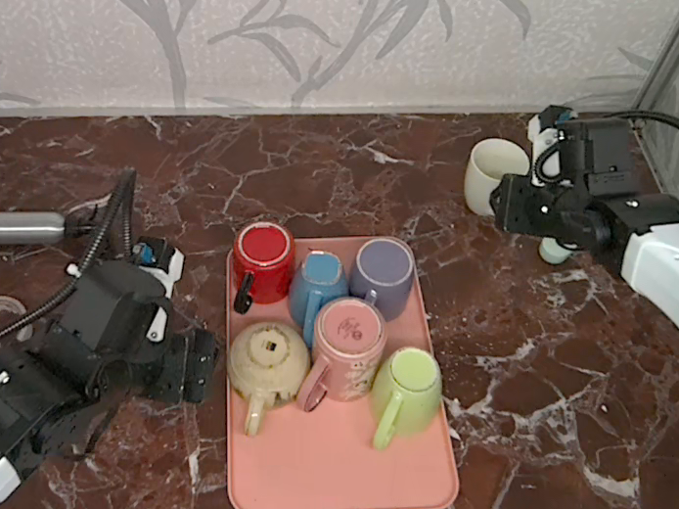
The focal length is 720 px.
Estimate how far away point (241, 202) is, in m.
1.122
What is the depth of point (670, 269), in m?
0.574
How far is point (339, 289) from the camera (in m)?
0.920
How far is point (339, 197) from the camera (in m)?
1.133
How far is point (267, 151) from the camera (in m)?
1.191
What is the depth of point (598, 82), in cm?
124.7
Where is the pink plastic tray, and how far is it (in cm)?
(410, 329), 98.2 cm
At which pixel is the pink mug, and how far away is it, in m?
(349, 328), 0.854 m
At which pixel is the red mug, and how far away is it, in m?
(263, 249), 0.961 m
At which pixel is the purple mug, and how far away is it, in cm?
(384, 265), 94.6 cm
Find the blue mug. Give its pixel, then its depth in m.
(320, 275), 0.910 m
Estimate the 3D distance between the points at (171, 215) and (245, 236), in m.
0.176
